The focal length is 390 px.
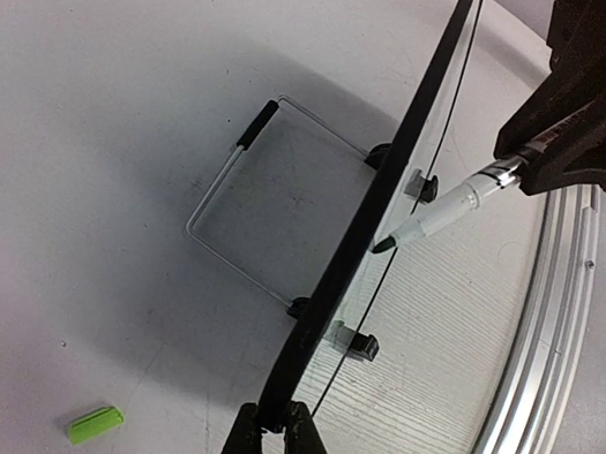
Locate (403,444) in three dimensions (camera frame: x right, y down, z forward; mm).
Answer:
(83, 174, 277)

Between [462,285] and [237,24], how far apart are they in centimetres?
34.7

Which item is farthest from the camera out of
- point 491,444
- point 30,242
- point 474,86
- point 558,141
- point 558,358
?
point 474,86

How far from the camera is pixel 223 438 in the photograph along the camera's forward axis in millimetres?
247

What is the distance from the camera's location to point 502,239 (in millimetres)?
373

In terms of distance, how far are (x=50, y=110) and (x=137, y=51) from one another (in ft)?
0.34

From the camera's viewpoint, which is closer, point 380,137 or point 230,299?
point 230,299

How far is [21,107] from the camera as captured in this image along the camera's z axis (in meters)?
0.28

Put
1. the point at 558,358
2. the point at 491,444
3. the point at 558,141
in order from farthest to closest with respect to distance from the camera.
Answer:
the point at 558,358, the point at 491,444, the point at 558,141

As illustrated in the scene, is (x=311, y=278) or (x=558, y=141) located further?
(x=311, y=278)

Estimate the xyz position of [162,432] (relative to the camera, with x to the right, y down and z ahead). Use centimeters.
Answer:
(-9.6, 14.5, 23.6)

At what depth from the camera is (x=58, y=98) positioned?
297mm

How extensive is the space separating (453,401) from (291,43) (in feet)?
1.25

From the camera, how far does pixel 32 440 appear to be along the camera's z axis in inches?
8.09

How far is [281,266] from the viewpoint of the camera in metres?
0.30

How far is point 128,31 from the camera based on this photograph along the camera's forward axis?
0.34 metres

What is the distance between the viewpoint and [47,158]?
27.7 centimetres

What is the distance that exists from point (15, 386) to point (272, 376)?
0.852ft

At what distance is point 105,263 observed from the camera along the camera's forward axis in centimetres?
26.5

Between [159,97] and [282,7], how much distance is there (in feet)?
0.63

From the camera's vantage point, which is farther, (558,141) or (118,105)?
(118,105)

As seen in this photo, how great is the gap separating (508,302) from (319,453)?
34.4 cm

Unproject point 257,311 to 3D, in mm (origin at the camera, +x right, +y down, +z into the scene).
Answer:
(-33, 63, 285)
